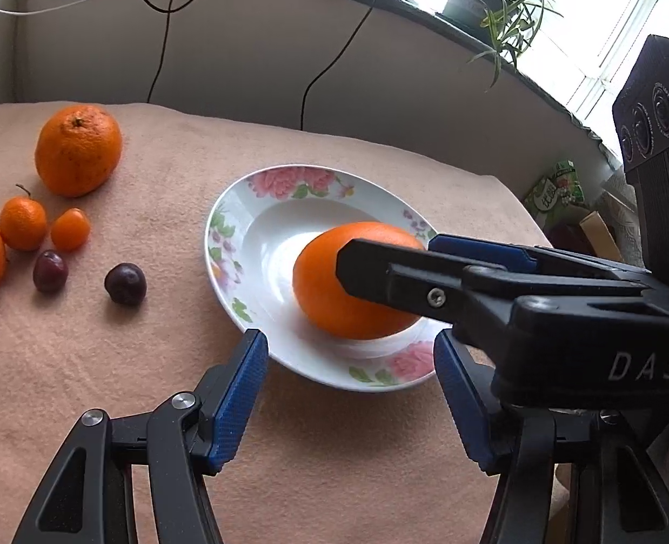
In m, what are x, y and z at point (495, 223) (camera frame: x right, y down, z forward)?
(0.208, -0.061, 0.391)

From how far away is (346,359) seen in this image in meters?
0.172

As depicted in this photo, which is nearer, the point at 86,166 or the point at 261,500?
the point at 261,500

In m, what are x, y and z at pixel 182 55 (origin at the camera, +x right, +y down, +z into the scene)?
(-0.211, -0.286, 0.344)

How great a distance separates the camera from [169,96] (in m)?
0.382

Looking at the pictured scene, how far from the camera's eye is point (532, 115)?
58.3 cm

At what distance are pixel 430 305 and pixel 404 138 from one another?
0.548 m

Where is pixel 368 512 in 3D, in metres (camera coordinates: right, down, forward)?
(0.015, 0.122, 0.135)

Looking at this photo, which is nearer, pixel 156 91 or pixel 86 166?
pixel 86 166

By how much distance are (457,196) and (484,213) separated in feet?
0.141

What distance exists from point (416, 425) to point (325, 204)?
0.173 m

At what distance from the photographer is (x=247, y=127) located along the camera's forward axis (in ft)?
1.050

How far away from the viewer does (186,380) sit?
149 millimetres

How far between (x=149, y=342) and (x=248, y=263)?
0.074m

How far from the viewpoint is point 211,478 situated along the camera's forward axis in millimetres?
122

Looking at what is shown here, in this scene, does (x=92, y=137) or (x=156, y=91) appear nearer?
(x=92, y=137)

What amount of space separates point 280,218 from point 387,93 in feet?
1.225

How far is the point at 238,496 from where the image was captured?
0.399ft

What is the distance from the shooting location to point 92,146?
6.58 inches

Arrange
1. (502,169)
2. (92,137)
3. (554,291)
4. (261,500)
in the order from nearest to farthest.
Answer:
(554,291) < (261,500) < (92,137) < (502,169)

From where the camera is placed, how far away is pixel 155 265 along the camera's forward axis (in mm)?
184

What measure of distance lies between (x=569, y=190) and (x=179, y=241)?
35.26 inches

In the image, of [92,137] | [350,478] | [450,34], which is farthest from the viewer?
[450,34]
